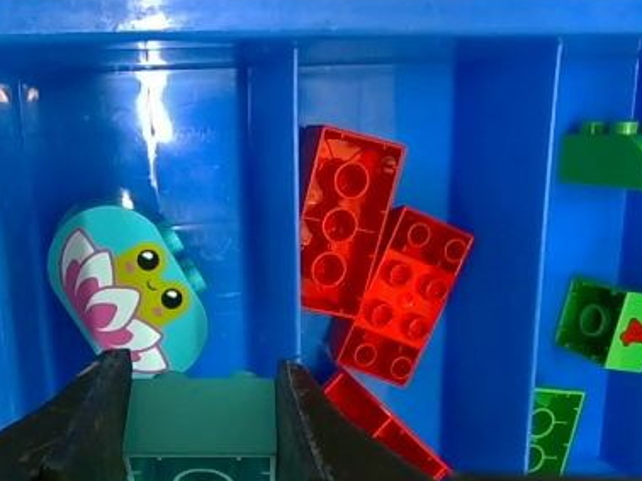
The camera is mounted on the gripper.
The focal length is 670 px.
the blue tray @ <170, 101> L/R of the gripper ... left
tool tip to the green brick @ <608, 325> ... 19.2 cm
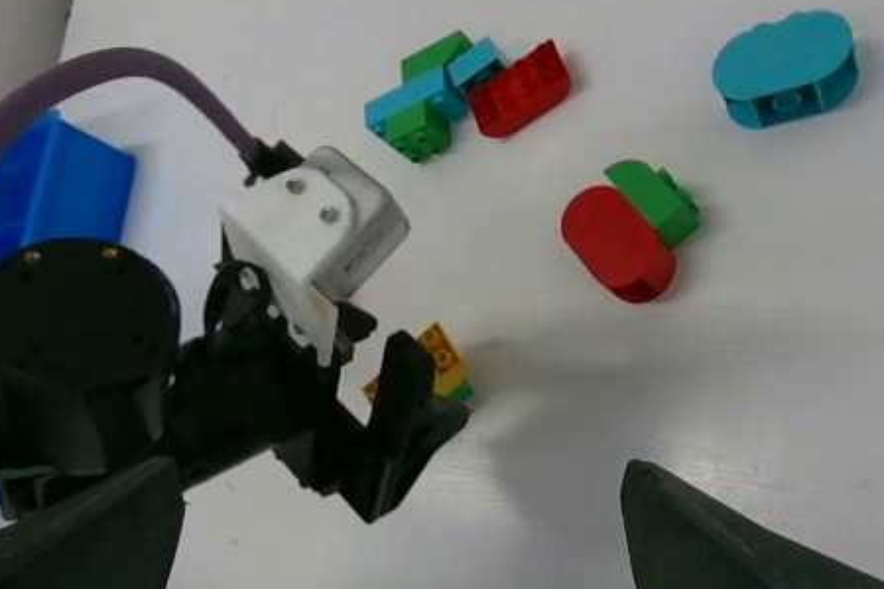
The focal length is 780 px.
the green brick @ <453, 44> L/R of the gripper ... right
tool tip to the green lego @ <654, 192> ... 29.6 cm
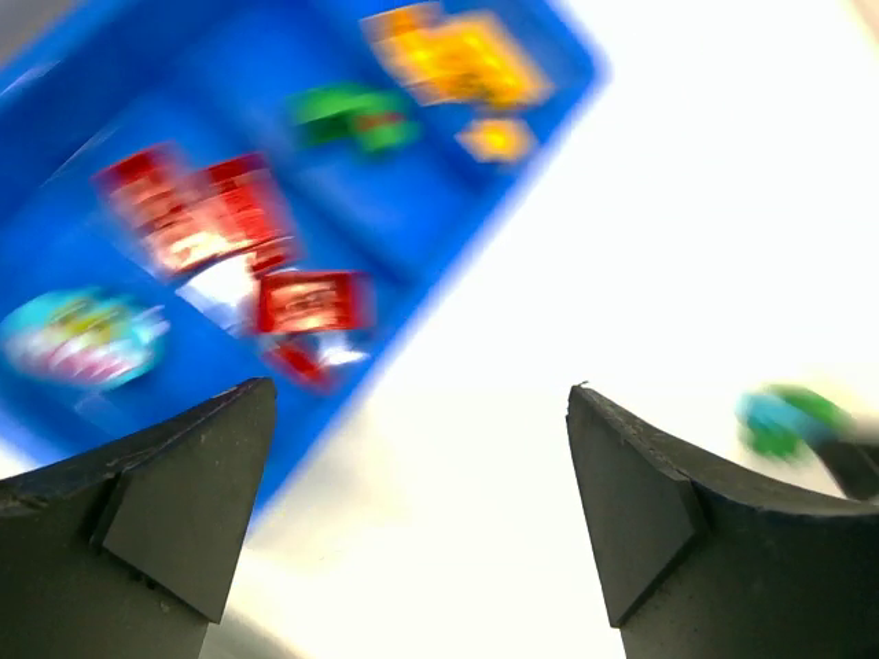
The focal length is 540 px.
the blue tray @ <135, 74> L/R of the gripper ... left
